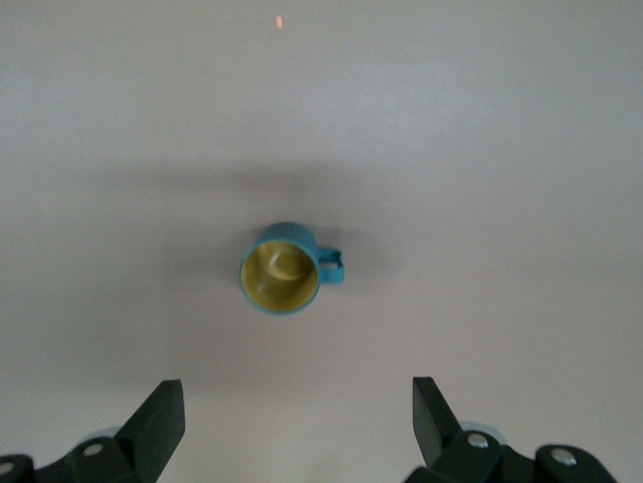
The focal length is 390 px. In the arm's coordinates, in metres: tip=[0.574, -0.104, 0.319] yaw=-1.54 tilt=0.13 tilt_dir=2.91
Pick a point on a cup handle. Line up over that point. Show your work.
Cup handle: at (332, 274)
Where the gripper would land: (321, 229)
Error right in the image ≈ 0.013 m
Error up in the image ≈ -0.041 m
Image right, in the arm's axes = (cos(yaw), sin(yaw)) = (cos(-1.54), sin(-1.54)) = (0.031, -1.000)
Image up, in the arm's axes = (-sin(yaw), cos(yaw)) = (1.000, 0.031)
Move = error right × image right + error up × image up = 0.013 × (0.031, -1.000) + (-0.041) × (1.000, 0.031) = (-0.041, -0.014) m
Goal = tip + move = (0.574, -0.104) + (-0.041, -0.014) = (0.533, -0.118) m
Distance to move = √((-0.041)² + (-0.014)²) = 0.043 m
Lined up to begin with (within 0.02 m)? 0.043 ≥ 0.02, so no
